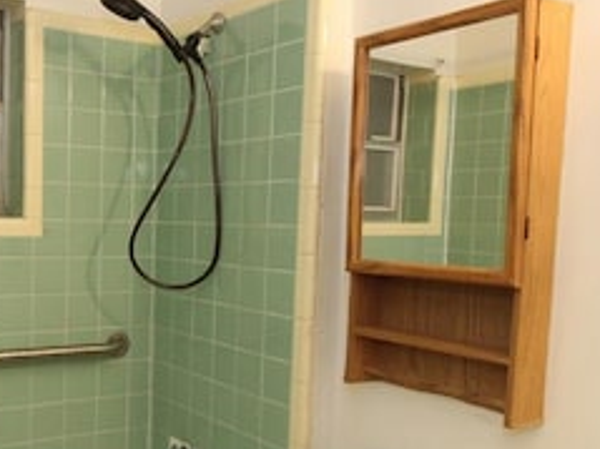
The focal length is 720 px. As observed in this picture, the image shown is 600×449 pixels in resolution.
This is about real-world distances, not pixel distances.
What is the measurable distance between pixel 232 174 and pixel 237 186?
0.14ft

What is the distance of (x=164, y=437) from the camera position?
2272mm

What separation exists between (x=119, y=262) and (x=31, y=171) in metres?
0.42

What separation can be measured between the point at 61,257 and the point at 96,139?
1.28 feet

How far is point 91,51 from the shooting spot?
2.20 meters

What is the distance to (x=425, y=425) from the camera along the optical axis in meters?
1.66

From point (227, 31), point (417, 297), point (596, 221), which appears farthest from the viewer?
point (227, 31)

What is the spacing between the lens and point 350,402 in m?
1.82

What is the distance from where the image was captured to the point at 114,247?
2260mm

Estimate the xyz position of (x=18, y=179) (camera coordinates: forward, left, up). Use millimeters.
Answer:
(2096, 863, 145)

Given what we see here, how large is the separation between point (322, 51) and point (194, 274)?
76 cm

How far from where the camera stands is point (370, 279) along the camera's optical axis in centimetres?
176

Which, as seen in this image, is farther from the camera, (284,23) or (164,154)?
(164,154)

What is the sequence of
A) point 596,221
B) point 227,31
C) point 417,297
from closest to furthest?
1. point 596,221
2. point 417,297
3. point 227,31

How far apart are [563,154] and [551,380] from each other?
41cm

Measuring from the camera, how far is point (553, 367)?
146 centimetres

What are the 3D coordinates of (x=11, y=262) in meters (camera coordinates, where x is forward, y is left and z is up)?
(2.03, 0.87, -0.11)

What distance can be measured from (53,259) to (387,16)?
3.77ft

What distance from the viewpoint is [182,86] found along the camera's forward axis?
2243 mm

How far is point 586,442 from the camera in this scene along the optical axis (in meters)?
1.41

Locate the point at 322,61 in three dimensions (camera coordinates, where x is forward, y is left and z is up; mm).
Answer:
(1816, -34, 384)

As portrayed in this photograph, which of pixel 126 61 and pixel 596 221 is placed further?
pixel 126 61

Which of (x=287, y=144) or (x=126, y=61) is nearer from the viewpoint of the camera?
(x=287, y=144)
